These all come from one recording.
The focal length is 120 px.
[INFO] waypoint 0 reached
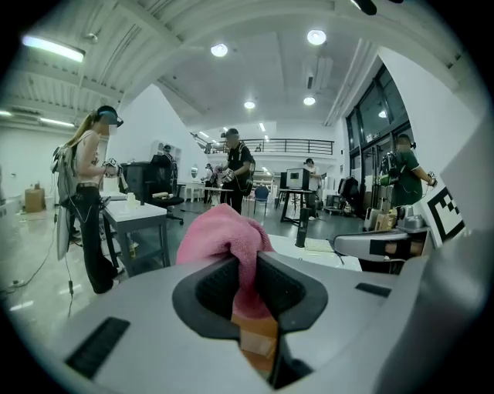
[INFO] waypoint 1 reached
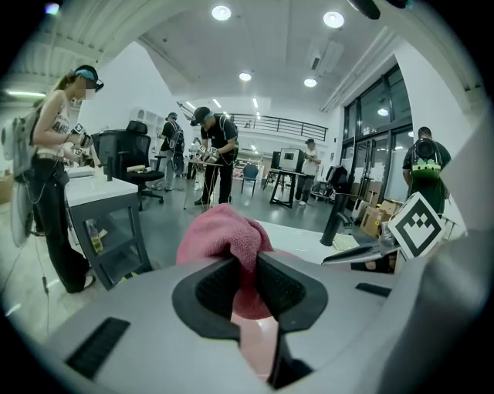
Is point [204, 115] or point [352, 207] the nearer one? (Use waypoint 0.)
It looks like point [352, 207] is nearer.
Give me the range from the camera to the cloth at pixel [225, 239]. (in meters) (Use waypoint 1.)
Maybe 0.09 m.
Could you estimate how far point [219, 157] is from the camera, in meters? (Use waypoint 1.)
The camera is 1.44 m from point [219, 157].
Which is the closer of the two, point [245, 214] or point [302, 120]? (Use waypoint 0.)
That's point [245, 214].
